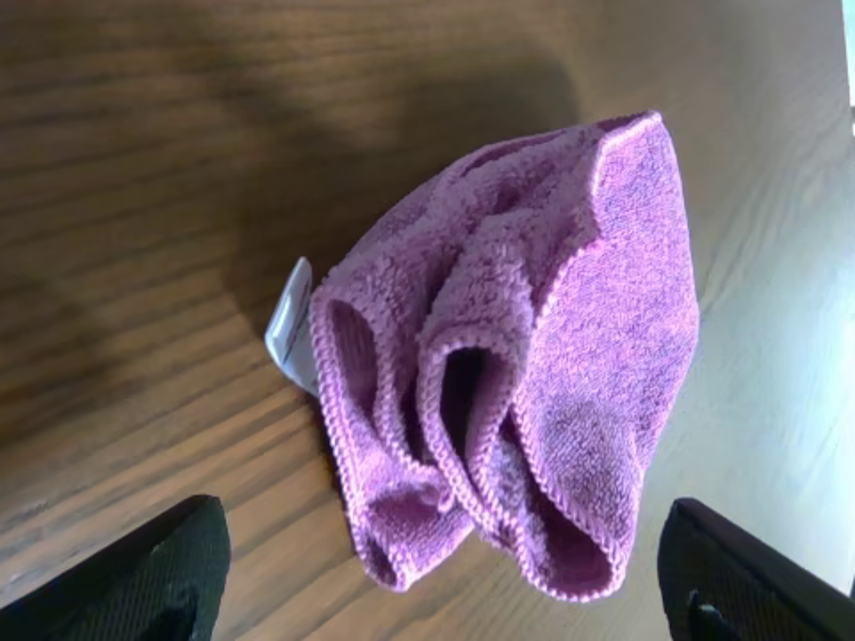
**Question:** Report the depth value at the white tag @ (285, 335). Give it in cm.
**Answer:** Its depth is about 14.0 cm.

**Question:** Is the gripper pointing at the white tag @ (285, 335) tightly enough, meaning within 5 cm?
**Answer:** yes

**Question:** The purple cloth @ (508, 317): nearer than 3 cm to the end effector's fingertips?
**Answer:** no

